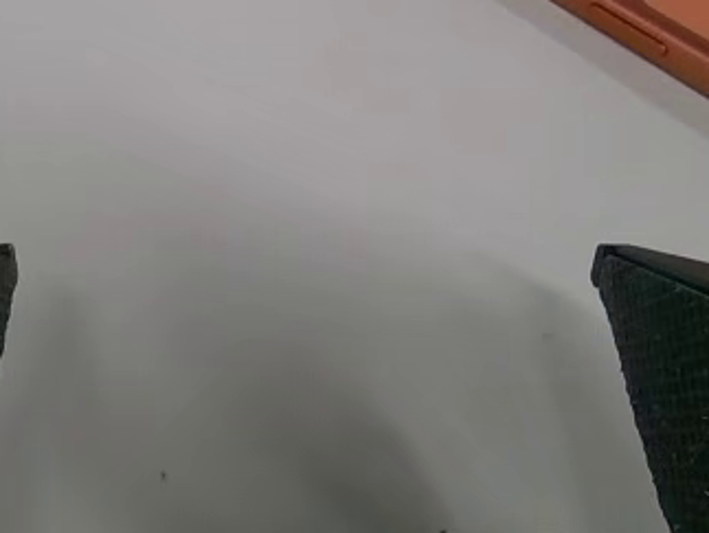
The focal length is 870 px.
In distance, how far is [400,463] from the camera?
122 millimetres

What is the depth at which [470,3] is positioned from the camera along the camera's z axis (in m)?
0.185

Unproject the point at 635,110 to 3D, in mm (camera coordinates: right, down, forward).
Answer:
(51, -29, 167)

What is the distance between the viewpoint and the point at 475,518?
0.117 metres

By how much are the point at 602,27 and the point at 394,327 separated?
84 mm

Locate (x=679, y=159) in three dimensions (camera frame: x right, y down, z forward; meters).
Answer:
(0.056, -0.019, 0.159)

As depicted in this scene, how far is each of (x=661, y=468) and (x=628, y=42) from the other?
0.346ft

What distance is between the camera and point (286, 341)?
131mm

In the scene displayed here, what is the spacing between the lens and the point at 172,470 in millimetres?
119

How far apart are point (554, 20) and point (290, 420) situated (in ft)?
0.346

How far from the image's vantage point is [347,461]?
4.79 inches

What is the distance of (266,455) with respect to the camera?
0.121m

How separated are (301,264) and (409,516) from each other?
0.042m

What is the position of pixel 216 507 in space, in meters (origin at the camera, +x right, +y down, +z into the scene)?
(-0.019, 0.032, 0.117)

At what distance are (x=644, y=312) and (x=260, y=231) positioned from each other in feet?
0.213

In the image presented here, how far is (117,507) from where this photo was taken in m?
0.115

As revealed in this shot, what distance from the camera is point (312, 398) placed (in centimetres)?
12.6

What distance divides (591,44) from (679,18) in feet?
0.056
